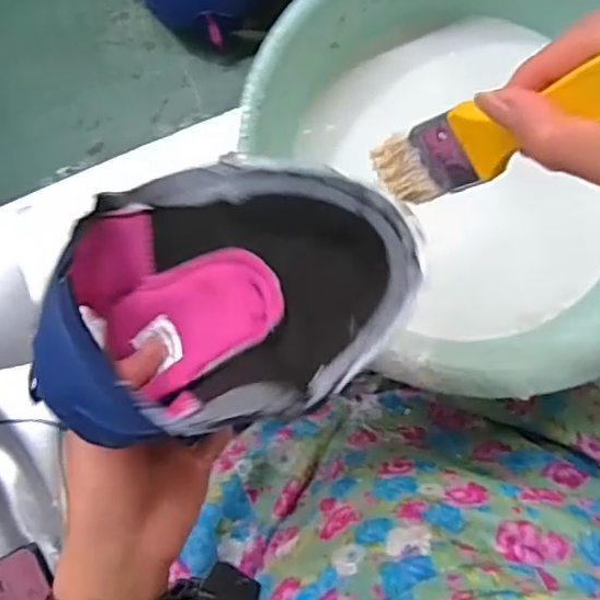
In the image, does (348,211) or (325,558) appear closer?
(348,211)

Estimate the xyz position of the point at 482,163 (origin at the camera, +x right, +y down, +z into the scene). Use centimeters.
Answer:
(7.6, -5.8, 28.8)

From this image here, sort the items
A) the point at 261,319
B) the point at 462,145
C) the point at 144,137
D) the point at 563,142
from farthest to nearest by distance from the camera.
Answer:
the point at 144,137 → the point at 261,319 → the point at 462,145 → the point at 563,142

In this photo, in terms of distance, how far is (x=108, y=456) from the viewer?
13.22 inches

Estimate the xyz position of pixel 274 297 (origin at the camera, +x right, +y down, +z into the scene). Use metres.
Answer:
(-0.014, -0.002, 0.344)

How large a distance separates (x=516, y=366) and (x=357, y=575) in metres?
0.161

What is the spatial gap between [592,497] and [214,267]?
0.271 meters

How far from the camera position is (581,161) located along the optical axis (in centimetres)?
24.0

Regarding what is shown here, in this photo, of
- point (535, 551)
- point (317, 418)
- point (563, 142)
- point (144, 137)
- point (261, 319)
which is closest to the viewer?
point (563, 142)

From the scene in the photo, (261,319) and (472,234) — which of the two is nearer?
(261,319)

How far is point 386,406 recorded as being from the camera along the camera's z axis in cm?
55.1

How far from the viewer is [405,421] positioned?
53.7cm

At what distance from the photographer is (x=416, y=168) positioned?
319 millimetres

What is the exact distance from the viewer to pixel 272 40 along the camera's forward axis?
44.7 cm

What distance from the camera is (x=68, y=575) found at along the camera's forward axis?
33.6 centimetres

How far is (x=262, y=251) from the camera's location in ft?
1.237

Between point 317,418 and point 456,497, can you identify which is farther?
point 317,418

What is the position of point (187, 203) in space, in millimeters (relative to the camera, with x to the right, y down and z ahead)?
(-64, -55, 371)

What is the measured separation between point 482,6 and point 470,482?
336 millimetres

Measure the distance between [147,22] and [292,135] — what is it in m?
0.205

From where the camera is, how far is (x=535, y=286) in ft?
1.720

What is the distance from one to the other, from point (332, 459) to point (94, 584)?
214 millimetres

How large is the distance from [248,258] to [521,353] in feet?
0.685
